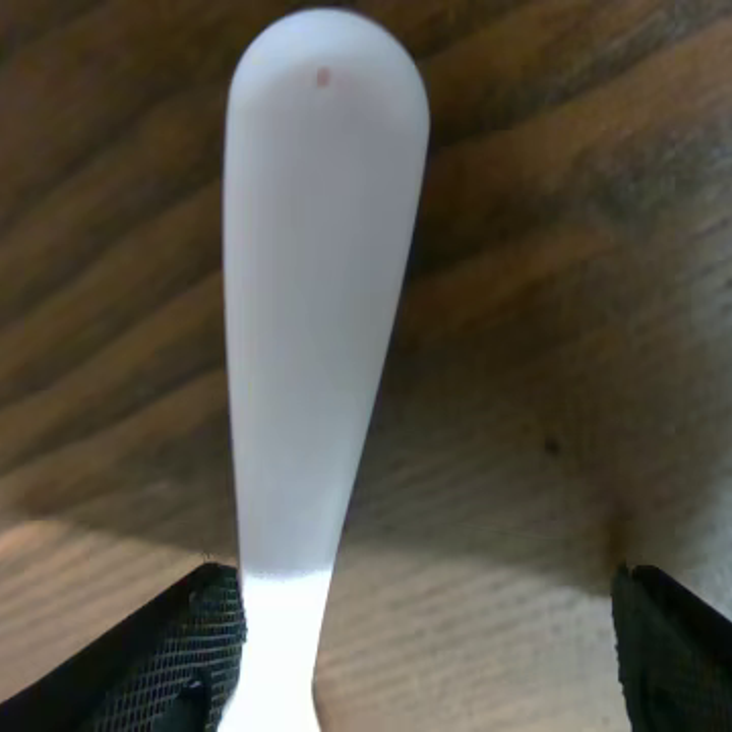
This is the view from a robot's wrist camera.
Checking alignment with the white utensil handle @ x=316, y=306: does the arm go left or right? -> left
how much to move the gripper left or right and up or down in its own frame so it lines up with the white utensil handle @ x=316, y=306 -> 12 mm left / 43 mm up
